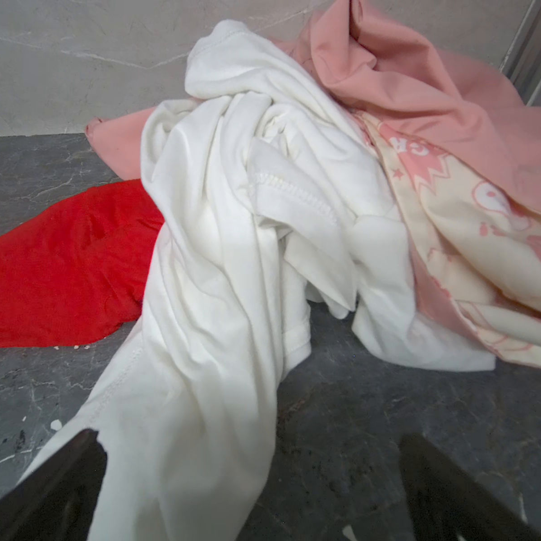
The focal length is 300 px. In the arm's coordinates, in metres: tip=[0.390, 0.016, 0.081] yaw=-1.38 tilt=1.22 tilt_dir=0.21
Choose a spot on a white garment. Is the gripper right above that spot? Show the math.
White garment: pixel (264, 179)
Going straight down, the gripper lands at: (253, 475)
Error right in the picture ≈ 0.009 m
Error up in the picture ≈ 0.093 m
Picture right, in the arm's axes = (cos(yaw), sin(yaw)) = (cos(-1.38), sin(-1.38)) = (0.190, -0.982)
Picture up, in the arm's axes = (-sin(yaw), cos(yaw)) = (0.982, 0.190)
Move = error right * picture right + error up * picture up = 0.009 * (0.190, -0.982) + 0.093 * (0.982, 0.190) = (0.093, 0.009) m
Goal = tip + move = (0.390, 0.016) + (0.093, 0.009) = (0.483, 0.025) m
Distance to move = sqrt(0.093^2 + 0.009^2) = 0.093 m
Lined up (within 0.02 m)? 0.093 >= 0.02, so no
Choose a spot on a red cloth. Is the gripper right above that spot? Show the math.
Red cloth: pixel (48, 286)
Going straight down, the gripper lands at: (253, 475)
Error right in the picture ≈ -0.141 m
Error up in the picture ≈ 0.109 m
Picture right, in the arm's axes = (cos(yaw), sin(yaw)) = (cos(-1.38), sin(-1.38)) = (0.190, -0.982)
Picture up, in the arm's axes = (-sin(yaw), cos(yaw)) = (0.982, 0.190)
Move = error right * picture right + error up * picture up = -0.141 * (0.190, -0.982) + 0.109 * (0.982, 0.190) = (0.080, 0.159) m
Goal = tip + move = (0.390, 0.016) + (0.080, 0.159) = (0.470, 0.175) m
Distance to move = sqrt(0.080^2 + 0.159^2) = 0.178 m
Lined up (within 0.02 m)? 0.178 >= 0.02, so no
